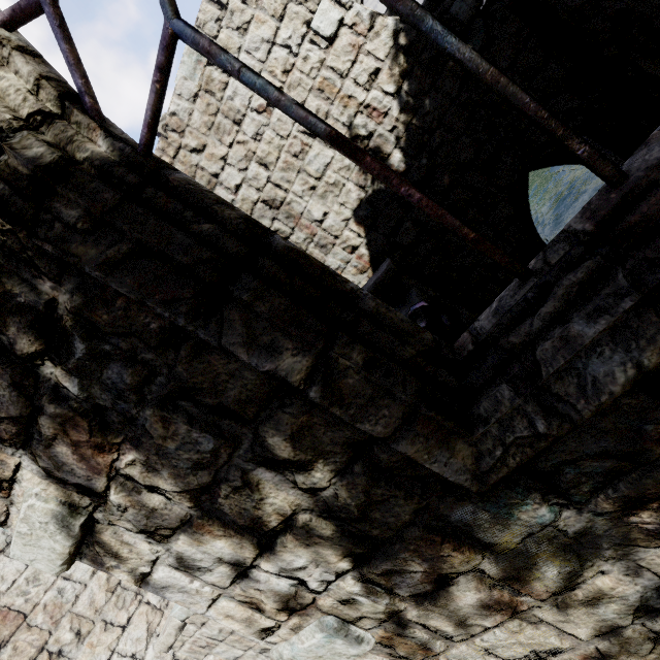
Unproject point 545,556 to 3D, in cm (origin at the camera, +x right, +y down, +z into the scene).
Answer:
(95, 100, 145)

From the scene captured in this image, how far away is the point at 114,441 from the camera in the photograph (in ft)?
4.73

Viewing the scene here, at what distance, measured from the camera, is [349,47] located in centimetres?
515

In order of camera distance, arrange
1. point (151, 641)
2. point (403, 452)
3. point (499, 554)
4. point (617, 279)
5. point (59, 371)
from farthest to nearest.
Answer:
1. point (151, 641)
2. point (499, 554)
3. point (59, 371)
4. point (403, 452)
5. point (617, 279)

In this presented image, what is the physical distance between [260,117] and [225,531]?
6.22 metres

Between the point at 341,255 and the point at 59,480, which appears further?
the point at 341,255

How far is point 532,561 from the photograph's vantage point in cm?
146

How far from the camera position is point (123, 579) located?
1.95 meters

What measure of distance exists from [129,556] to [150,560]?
0.39ft

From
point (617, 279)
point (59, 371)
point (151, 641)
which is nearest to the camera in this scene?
point (617, 279)

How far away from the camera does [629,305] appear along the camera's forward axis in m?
0.92

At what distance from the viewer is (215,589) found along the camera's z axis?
6.18ft

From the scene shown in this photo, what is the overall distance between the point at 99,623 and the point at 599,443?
7781 mm

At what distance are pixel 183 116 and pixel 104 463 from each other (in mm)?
6328

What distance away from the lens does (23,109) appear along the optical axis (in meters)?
0.99

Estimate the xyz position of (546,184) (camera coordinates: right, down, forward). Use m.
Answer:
(12.06, -8.15, 18.42)

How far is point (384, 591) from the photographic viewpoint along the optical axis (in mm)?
1705

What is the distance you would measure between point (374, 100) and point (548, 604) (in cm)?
636

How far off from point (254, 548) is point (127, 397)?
1.00m

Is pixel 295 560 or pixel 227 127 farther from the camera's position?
pixel 227 127

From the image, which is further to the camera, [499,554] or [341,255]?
[341,255]

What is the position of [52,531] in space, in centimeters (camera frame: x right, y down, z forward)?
(-142, 103, 168)

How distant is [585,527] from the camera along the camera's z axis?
1.33 m
